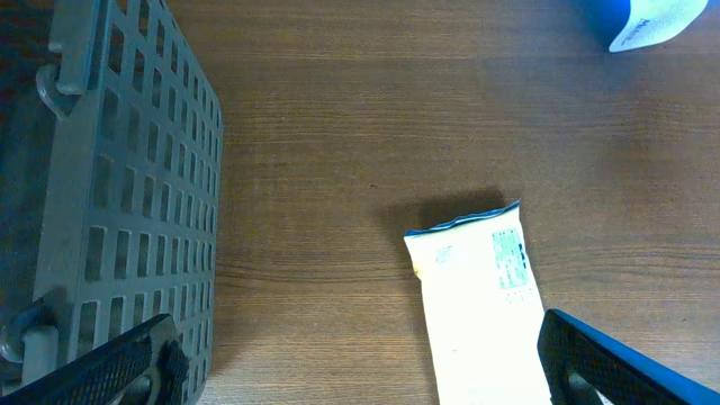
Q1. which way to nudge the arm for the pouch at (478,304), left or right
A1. right

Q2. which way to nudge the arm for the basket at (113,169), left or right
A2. left

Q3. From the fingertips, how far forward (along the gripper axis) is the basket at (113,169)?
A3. approx. 115 mm

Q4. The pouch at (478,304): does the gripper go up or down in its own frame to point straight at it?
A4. down

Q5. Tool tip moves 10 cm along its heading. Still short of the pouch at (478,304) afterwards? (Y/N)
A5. Y

